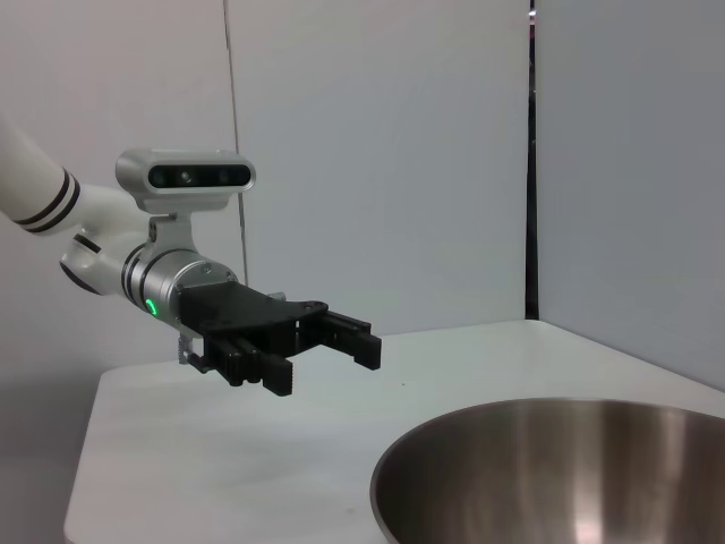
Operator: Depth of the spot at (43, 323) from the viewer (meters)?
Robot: 0.814
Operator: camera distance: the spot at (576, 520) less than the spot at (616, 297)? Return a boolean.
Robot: True
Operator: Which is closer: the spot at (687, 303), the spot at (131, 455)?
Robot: spot at (131, 455)
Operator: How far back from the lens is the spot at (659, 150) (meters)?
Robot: 0.729
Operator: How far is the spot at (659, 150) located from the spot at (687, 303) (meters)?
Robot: 0.163
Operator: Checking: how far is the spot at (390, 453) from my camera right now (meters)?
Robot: 0.354
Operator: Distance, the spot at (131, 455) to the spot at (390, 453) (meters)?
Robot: 0.322
